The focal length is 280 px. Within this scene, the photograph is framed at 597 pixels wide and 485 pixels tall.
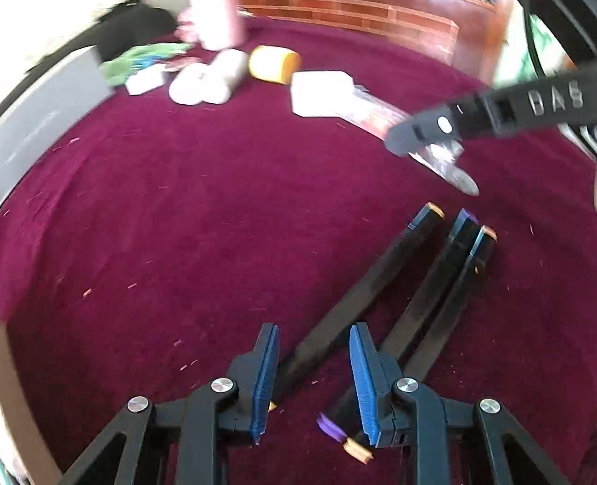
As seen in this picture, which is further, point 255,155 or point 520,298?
point 255,155

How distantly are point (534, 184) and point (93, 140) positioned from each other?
458 mm

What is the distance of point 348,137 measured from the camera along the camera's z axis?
207 mm

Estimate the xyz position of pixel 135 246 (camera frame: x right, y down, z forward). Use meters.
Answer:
(-0.112, 0.001, 0.170)

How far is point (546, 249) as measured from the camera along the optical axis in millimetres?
141

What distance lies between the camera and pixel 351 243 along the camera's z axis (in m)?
0.157

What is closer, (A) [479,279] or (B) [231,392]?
(B) [231,392]

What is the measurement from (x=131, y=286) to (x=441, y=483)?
181 mm

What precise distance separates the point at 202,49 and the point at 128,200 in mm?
330

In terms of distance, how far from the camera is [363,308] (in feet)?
0.430

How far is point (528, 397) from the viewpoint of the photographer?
0.096 metres

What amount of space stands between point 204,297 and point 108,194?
14.6 cm

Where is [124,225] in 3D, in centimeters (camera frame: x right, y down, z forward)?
(-13.0, -1.5, 18.1)

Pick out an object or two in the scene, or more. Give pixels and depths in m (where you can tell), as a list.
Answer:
- pens (422, 305): 0.125 m
- maroon cloth (172, 235): 0.171 m
- clear packet (453, 166)

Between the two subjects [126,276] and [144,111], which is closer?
[126,276]

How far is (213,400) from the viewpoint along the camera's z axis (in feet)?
0.220

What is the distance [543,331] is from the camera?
114 mm

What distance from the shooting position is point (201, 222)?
0.573 ft
